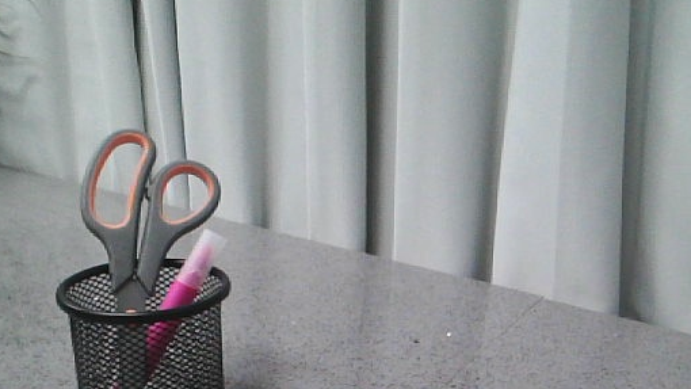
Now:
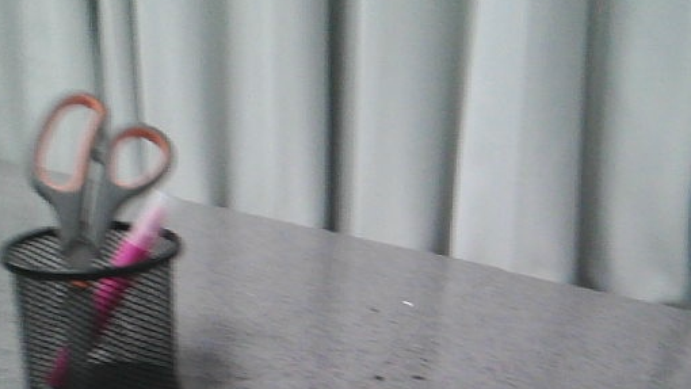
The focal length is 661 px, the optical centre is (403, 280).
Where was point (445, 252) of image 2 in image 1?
[485, 278]
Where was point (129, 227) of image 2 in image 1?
[178, 264]
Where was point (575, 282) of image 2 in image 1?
[619, 313]
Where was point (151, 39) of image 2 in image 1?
[198, 64]
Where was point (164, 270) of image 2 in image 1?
[213, 310]
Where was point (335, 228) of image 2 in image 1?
[374, 251]
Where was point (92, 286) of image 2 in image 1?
[145, 328]
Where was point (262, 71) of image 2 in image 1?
[306, 96]
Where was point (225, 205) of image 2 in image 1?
[267, 226]
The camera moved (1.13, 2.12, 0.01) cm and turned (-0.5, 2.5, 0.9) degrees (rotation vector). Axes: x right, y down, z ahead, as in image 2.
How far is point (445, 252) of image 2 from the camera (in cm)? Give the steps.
Same point in image 1: (485, 278)
Lens distortion: small
Without the rotation = (485, 278) rotated by (0.5, -2.5, -0.9) degrees = (456, 271)
Parallax in y = 271 − 252 = 19 px
Pixels from centre = 271 − 280 = -9 px
Depth = (focal length × move down − pixels from centre × move ahead) / parallax = (661 × 2.12 − (-9) × 0.01) / 19 = (1401.32 − (-0.09)) / 19 = 1401.41 / 19 = 73.8 cm
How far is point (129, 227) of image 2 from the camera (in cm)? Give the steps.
Same point in image 1: (178, 264)
Lens distortion: small
Without the rotation = (178, 264) rotated by (0.5, -2.5, -0.9) degrees = (145, 262)
Parallax in y = 262 − 227 = 35 px
Pixels from centre = 262 − 280 = -18 px
Depth = (focal length × move down − pixels from centre × move ahead) / parallax = (661 × 2.12 − (-18) × 0.01) / 35 = (1401.32 − (-0.18)) / 35 = 1401.5 / 35 = 40.0 cm
